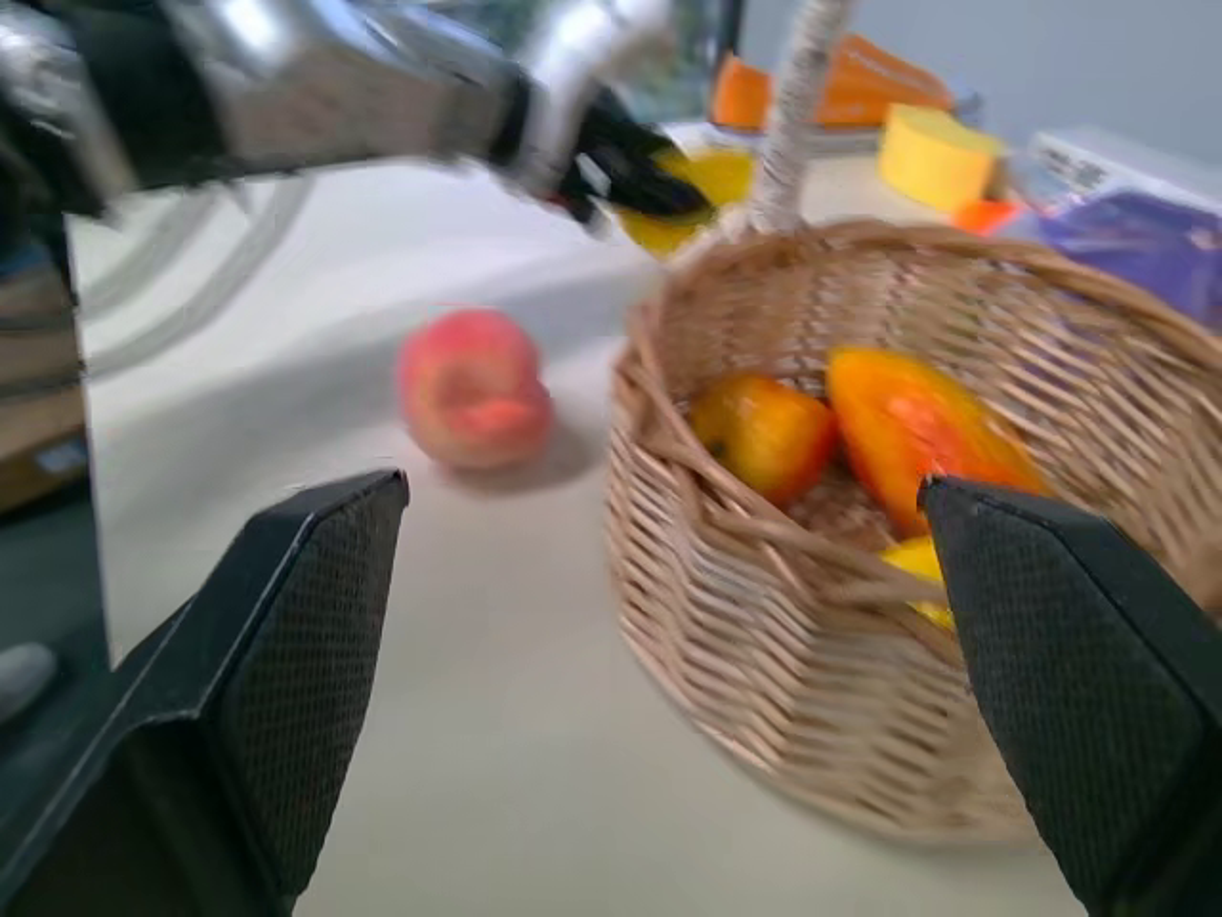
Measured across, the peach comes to 5.8 centimeters.
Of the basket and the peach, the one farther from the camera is the peach.
